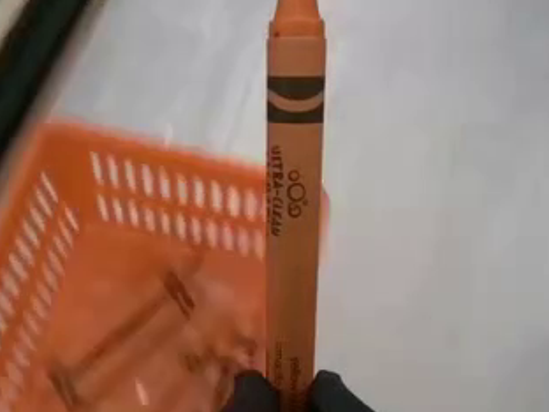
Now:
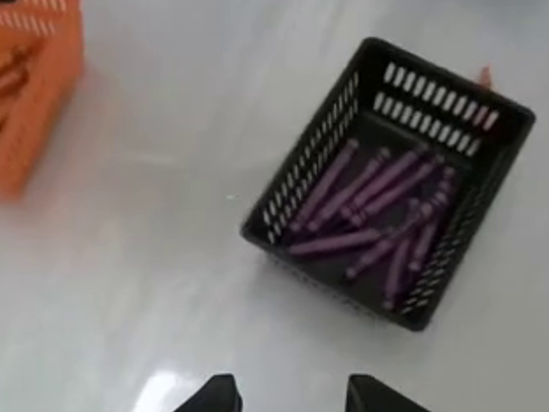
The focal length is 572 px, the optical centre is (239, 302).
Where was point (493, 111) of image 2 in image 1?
out of view
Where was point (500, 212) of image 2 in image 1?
out of view
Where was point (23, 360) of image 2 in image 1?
out of view
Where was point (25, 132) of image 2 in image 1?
out of view
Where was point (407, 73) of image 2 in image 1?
out of view
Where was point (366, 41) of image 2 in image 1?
out of view
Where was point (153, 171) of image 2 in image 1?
out of view
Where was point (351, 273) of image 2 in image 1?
out of view
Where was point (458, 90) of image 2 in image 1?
out of view
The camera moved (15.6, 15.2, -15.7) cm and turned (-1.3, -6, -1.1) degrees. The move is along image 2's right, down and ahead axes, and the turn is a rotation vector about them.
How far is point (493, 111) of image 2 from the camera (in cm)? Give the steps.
Match in image 1: out of view, so can't triangulate
Depth ≈ 33.6 cm
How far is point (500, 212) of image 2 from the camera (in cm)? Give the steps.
Match in image 1: out of view, so can't triangulate
Depth ≈ 37.0 cm
